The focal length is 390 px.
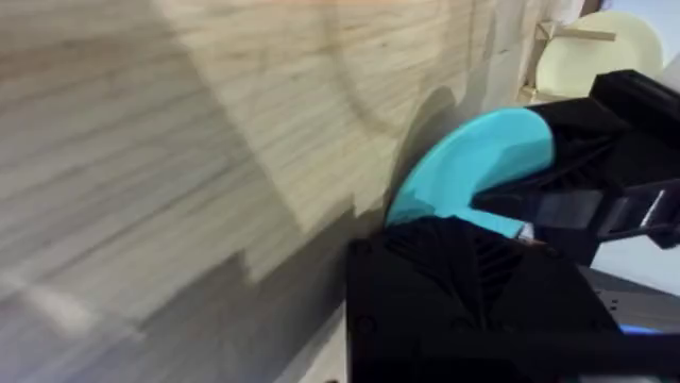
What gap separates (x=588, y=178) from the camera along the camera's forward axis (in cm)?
20.5

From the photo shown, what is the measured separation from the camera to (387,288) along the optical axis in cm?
13.6

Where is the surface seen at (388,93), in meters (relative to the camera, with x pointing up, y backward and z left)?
(0.040, -0.151, -0.020)

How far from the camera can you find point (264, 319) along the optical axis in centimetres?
12.3

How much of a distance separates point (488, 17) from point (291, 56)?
0.187 m

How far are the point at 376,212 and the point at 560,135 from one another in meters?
0.127

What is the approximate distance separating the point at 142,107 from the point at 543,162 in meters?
0.207

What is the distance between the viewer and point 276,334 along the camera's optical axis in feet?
0.435

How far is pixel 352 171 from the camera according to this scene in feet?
0.473

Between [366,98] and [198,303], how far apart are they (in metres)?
0.086

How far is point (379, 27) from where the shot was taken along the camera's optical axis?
130 mm

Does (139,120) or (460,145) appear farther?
(460,145)

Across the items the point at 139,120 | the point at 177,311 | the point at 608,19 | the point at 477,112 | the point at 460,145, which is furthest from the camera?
the point at 608,19

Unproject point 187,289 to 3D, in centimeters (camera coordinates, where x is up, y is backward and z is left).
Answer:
(-2.2, -9.1, 3.5)

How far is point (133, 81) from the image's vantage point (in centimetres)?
6.6

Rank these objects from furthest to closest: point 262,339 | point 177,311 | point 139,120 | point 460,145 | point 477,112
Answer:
point 477,112
point 460,145
point 262,339
point 177,311
point 139,120

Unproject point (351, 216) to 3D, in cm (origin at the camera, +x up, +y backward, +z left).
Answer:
(-0.8, -15.5, -0.6)

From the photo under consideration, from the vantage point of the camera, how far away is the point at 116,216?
70 millimetres

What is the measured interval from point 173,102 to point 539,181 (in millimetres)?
194

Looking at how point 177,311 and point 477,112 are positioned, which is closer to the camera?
point 177,311

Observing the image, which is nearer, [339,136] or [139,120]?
[139,120]

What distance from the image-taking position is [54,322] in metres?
0.067

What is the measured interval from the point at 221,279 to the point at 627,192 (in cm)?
19.6
